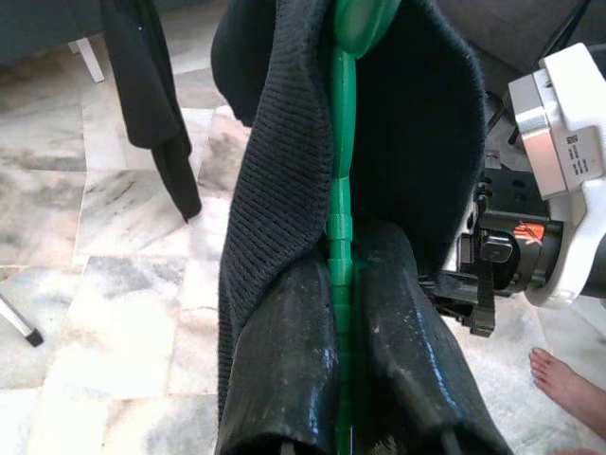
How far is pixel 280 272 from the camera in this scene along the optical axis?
71mm

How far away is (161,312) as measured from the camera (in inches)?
36.09

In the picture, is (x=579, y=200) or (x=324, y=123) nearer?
(x=324, y=123)

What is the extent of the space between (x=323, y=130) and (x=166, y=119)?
0.774m

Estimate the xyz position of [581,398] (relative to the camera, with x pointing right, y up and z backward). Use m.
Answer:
(0.663, -0.405, -0.877)

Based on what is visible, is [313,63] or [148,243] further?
[148,243]

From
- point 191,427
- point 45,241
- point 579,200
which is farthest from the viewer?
point 45,241

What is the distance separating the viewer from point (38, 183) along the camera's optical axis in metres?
1.132

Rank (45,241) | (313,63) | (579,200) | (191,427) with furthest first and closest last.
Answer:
(45,241) → (191,427) → (579,200) → (313,63)

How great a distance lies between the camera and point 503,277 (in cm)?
17.0

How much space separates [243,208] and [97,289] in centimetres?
100.7

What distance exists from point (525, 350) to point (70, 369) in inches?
42.74

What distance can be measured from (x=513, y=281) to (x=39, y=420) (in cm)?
96.1

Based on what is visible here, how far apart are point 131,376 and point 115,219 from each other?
0.448 m

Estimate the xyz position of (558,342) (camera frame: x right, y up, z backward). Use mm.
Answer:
(661, -297, -955)

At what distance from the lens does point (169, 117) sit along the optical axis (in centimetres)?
76.5

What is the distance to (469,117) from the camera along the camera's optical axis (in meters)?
0.082

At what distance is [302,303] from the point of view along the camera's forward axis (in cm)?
6.2

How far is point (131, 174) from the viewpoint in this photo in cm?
115.9

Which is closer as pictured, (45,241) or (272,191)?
(272,191)

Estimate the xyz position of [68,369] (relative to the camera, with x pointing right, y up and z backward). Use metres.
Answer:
(-0.519, -0.317, -0.833)

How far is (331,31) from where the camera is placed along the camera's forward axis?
0.070 meters

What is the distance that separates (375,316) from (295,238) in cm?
2.0
